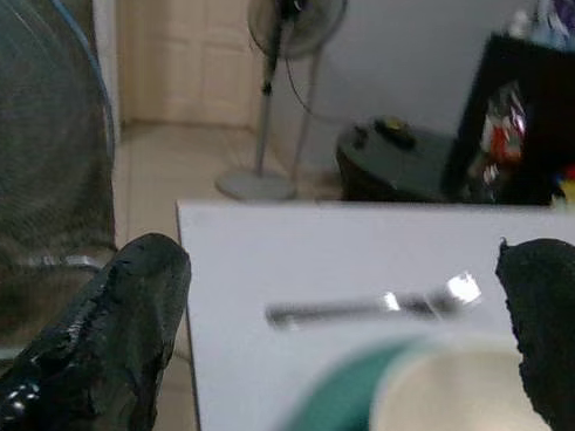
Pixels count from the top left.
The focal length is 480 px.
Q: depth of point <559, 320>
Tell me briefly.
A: In this image, the depth of point <559, 320> is roughly 0.076 m.
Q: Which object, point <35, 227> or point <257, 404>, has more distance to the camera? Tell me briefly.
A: Between point <35, 227> and point <257, 404>, the object deeper in the scene is point <35, 227>.
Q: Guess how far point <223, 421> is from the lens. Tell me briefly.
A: From where the picture was taken, point <223, 421> is about 0.268 m away.
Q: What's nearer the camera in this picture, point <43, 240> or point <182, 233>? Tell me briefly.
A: Measured from the camera, the closer of point <43, 240> and point <182, 233> is point <182, 233>.
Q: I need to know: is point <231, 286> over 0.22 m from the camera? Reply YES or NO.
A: YES.
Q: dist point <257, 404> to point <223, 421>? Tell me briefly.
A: The 3D distance between point <257, 404> and point <223, 421> comes to 0.021 m.
